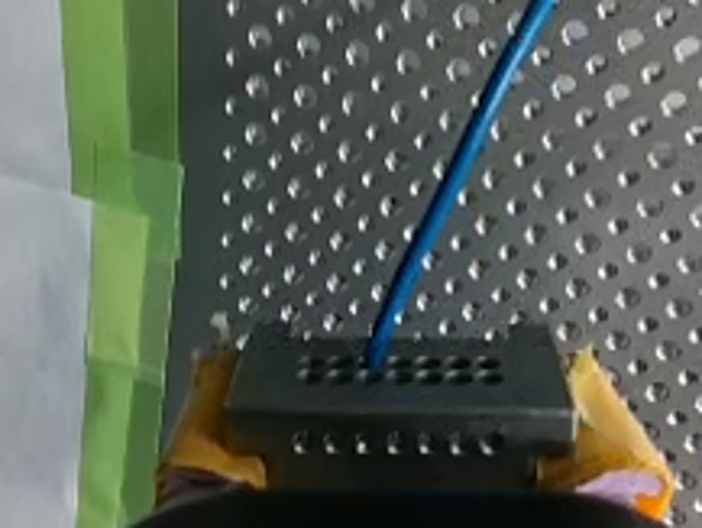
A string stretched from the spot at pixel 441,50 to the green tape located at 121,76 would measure 13.5 cm.
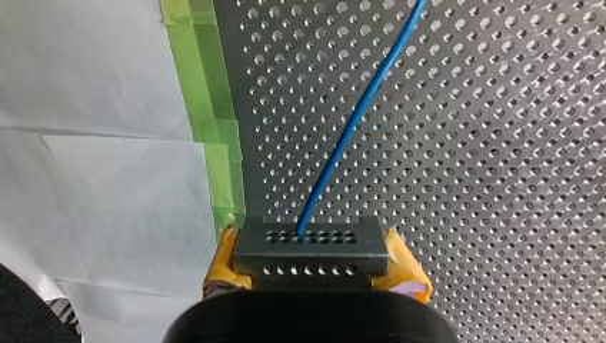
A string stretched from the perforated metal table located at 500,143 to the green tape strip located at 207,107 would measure 29.0 cm.
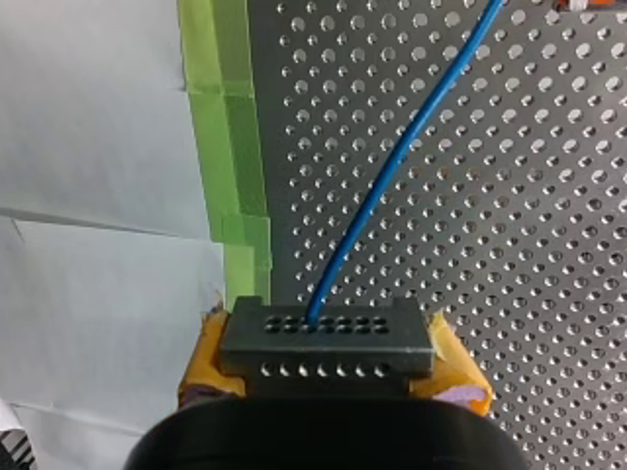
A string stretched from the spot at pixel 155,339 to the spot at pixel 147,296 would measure 4.8 cm.
